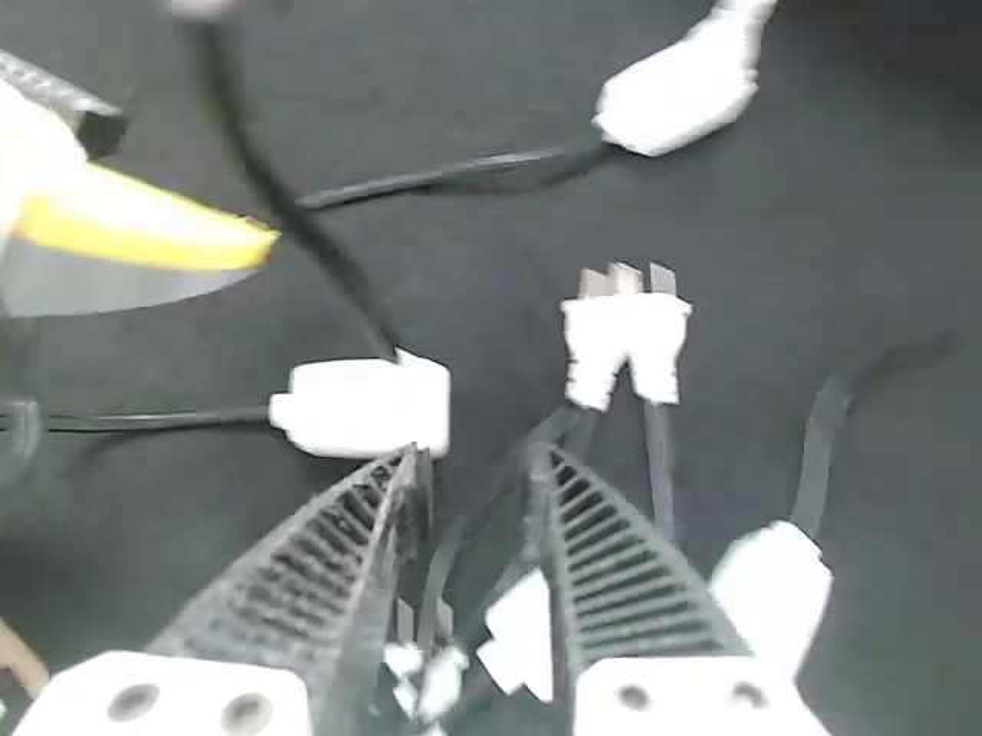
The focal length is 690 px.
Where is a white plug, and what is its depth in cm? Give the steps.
Location: (625, 330)
Opposite edges: (567, 339), (685, 333)
Apparent size = sqrt((685 - 567)^2 + (339 - 333)^2) = 118 px
Actual size ≈ 4.4 cm
Depth = focal length * actual size / apparent size = 690 * 4.4 / 118 = 25.7 cm
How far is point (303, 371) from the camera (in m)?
0.236
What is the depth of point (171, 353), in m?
0.247
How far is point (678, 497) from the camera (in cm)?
24.0
